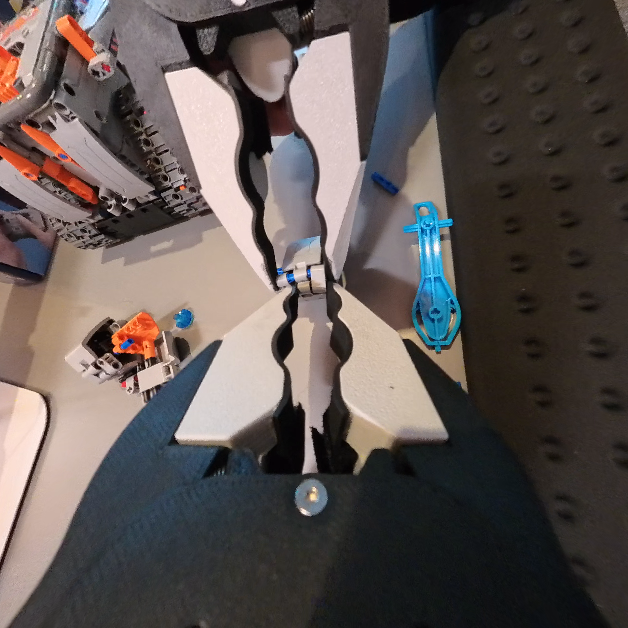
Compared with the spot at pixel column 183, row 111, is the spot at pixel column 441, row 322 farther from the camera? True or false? True
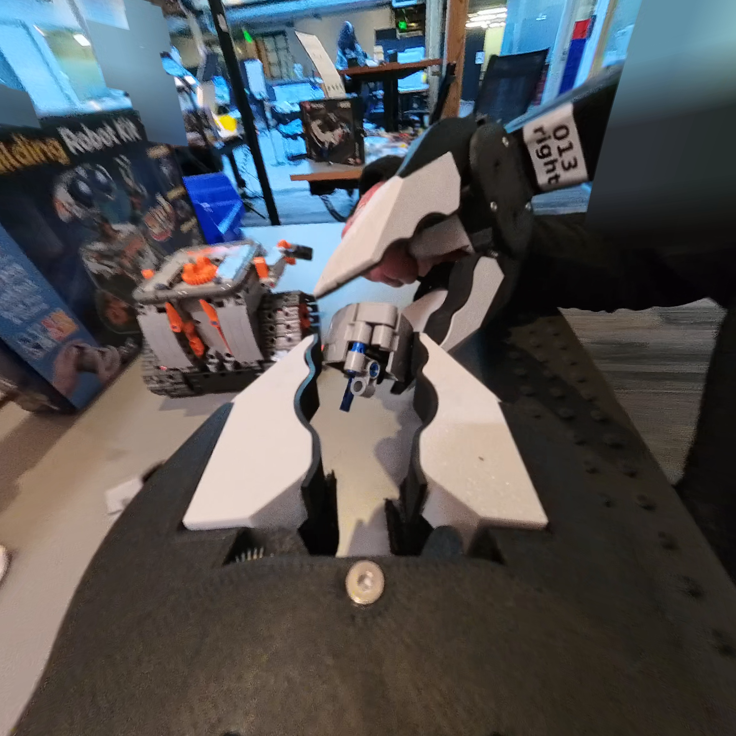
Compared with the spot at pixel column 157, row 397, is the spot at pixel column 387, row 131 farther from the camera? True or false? True
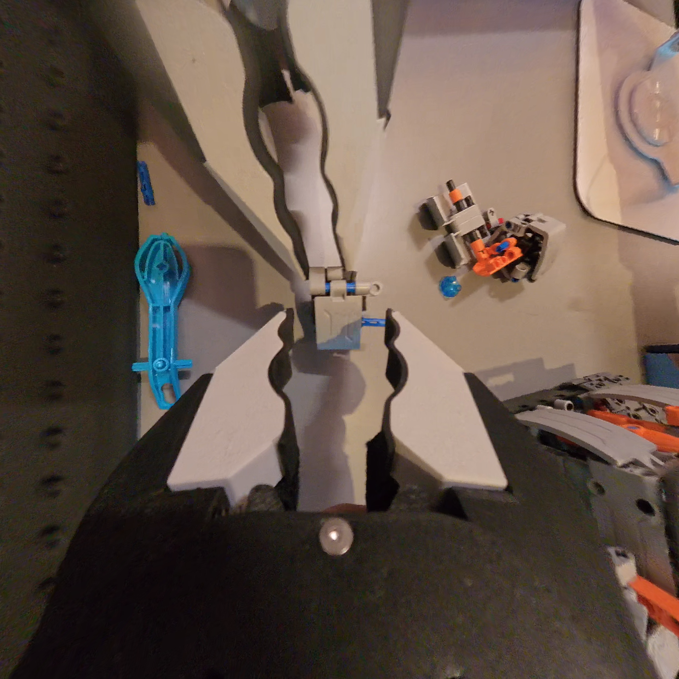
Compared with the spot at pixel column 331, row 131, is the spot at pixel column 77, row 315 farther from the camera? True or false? True
